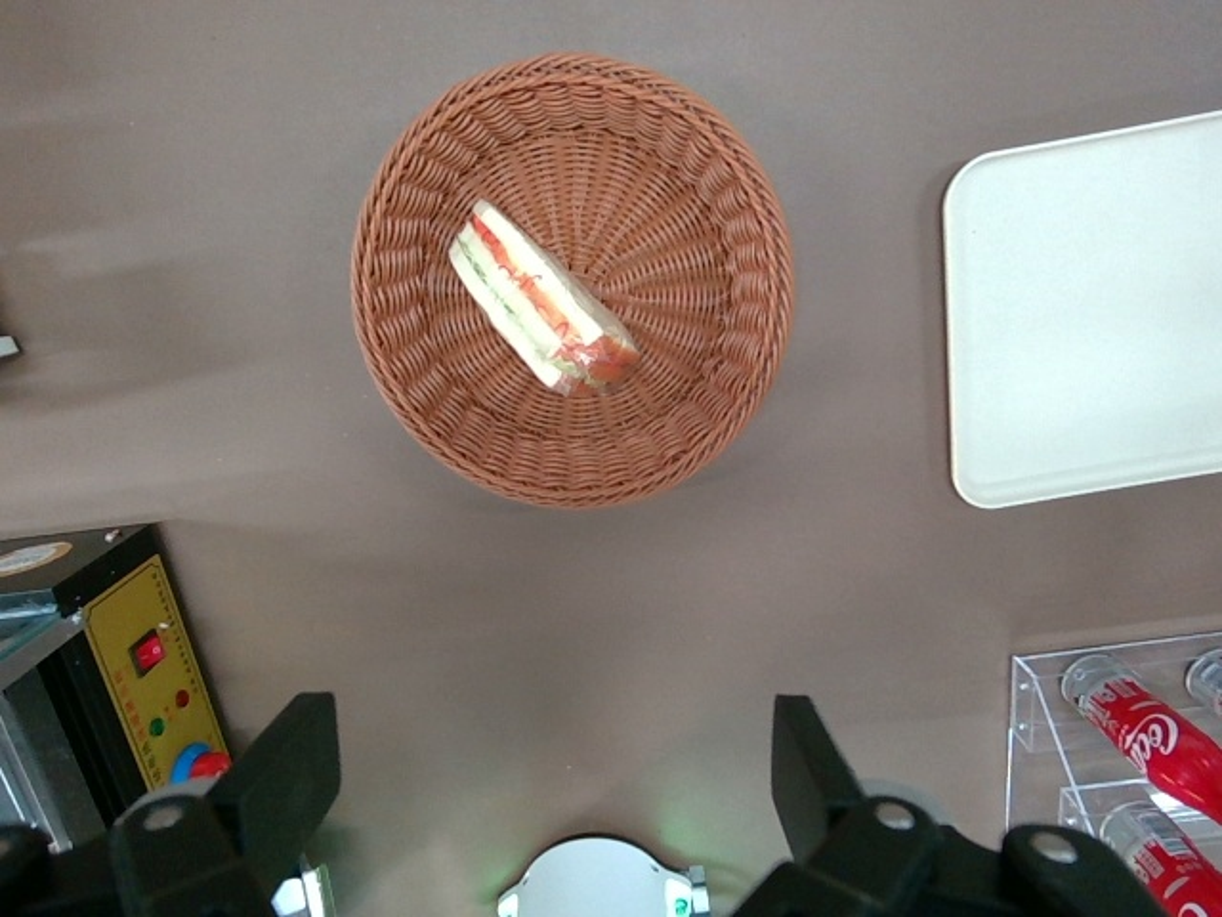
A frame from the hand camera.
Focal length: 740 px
Would a ruler show the basket at (413, 365) as wider than 400 mm? (yes/no)
no
what is distance of the basket at (413, 365) to the camera
No need to be exact. Reply in plain English.
The depth of the basket at (413, 365) is 528 mm.
What depth would a depth sensor at the camera report for the sandwich at (543, 302)? No need to be exact. Reply in plain English.
The distance from the camera to the sandwich at (543, 302) comes out to 445 mm.
